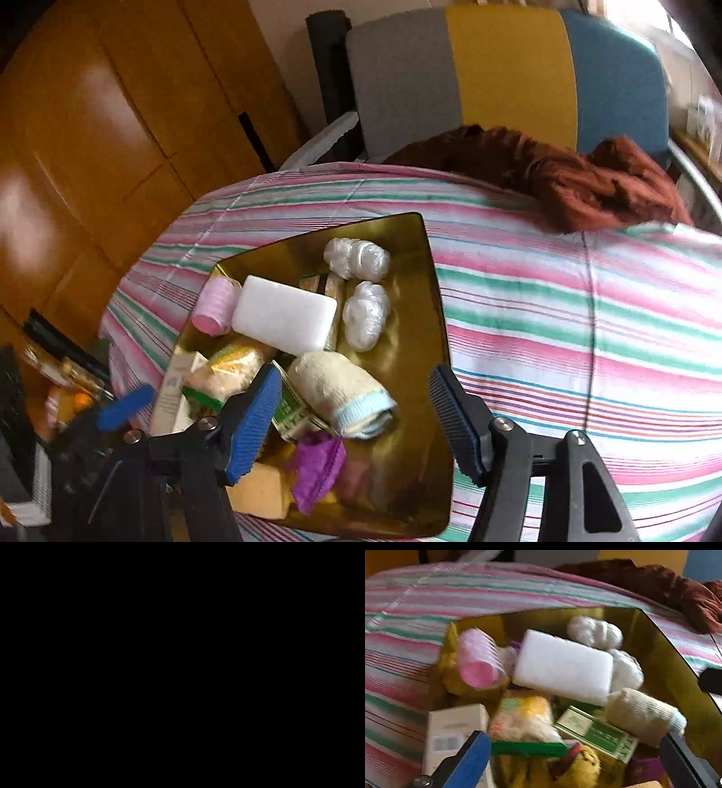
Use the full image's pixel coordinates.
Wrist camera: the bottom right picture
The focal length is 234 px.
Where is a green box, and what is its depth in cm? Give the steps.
Position in the image: (598, 734)
Edge pixels: (561, 716), (633, 752)
Size in the image = √((633 - 561)² + (752 - 716)²) = 80 px
Physical size ≈ 7.1 cm
Distance from the camera = focal length × physical size / size in the image = 234 × 7.1 / 80 = 20.8 cm
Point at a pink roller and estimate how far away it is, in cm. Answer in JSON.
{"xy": [479, 658], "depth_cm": 19.5}
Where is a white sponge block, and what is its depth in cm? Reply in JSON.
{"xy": [564, 668], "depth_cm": 22.8}
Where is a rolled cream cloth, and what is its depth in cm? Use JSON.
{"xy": [644, 712], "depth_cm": 19.6}
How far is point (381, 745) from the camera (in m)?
0.179
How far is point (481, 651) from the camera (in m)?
0.206
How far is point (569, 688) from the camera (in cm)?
22.3
